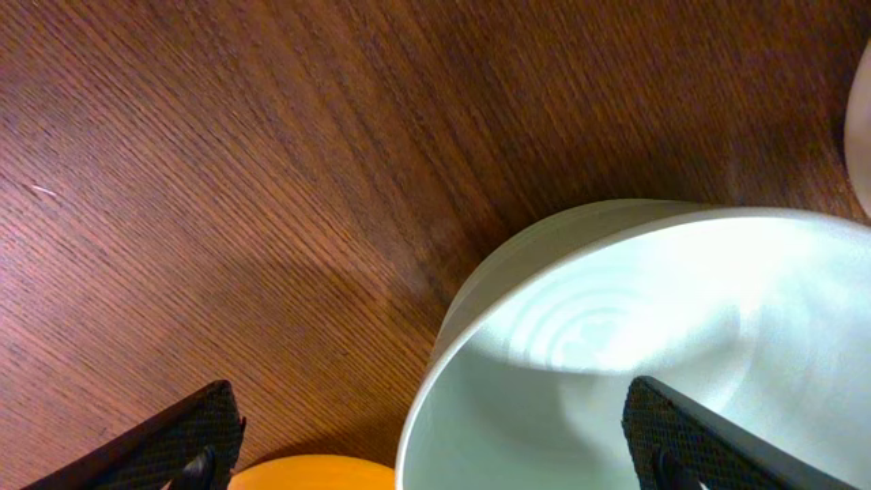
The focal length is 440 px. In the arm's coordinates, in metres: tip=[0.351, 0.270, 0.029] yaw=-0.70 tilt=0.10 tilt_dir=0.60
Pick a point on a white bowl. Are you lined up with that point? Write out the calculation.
White bowl: at (705, 297)
Where the gripper would land: (431, 315)
Gap right in the picture ≈ 0.081 m
Gap up in the picture ≈ 0.007 m
Picture right, in the arm's axes = (cos(yaw), sin(yaw)) = (cos(-0.70), sin(-0.70)) = (0.765, -0.644)
Picture up, in the arm's axes = (-sin(yaw), cos(yaw)) = (0.644, 0.765)
Move = gap right · picture right + gap up · picture up = 0.081 · (0.765, -0.644) + 0.007 · (0.644, 0.765) = (0.066, -0.047) m
Target = tip + move = (0.351, 0.270) + (0.066, -0.047) = (0.417, 0.223) m
Length of the move = √(0.066² + (-0.047)²) = 0.081 m
Lined up (within 0.02 m)? 0.081 ≥ 0.02, so no
